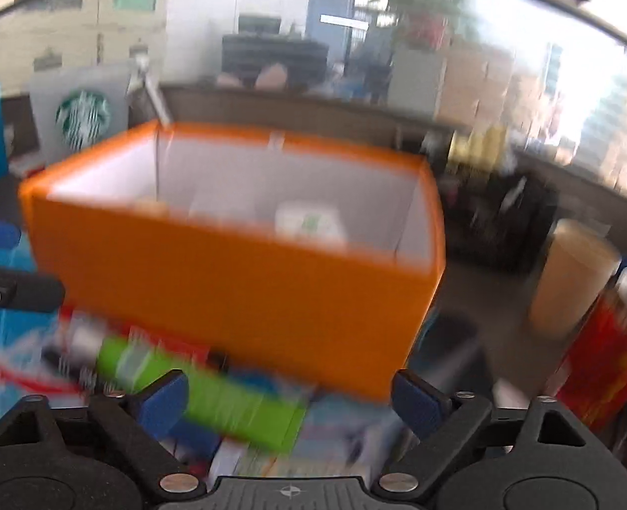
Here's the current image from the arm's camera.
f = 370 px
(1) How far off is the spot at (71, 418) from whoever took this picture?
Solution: 6.6 cm
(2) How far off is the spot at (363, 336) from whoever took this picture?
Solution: 19.5 cm
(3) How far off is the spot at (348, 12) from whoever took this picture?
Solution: 40.0 cm
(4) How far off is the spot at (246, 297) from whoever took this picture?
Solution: 19.6 cm
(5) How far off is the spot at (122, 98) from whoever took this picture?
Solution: 38.7 cm
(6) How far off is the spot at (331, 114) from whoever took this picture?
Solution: 46.5 cm
